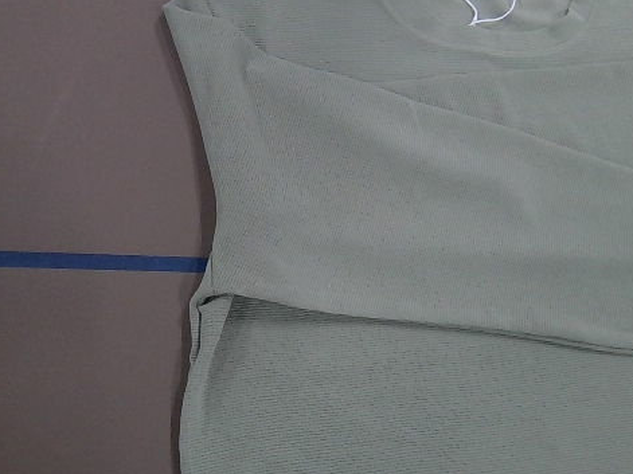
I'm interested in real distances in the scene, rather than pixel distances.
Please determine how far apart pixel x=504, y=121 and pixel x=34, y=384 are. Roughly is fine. About 37 cm.
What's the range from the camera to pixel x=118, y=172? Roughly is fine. It's 40 cm away.
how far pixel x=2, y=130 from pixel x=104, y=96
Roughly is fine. Just about 7 cm.
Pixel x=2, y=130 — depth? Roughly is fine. It's roughly 40 cm from the lens.
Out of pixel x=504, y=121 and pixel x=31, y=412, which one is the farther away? Pixel x=504, y=121 is the more distant one.
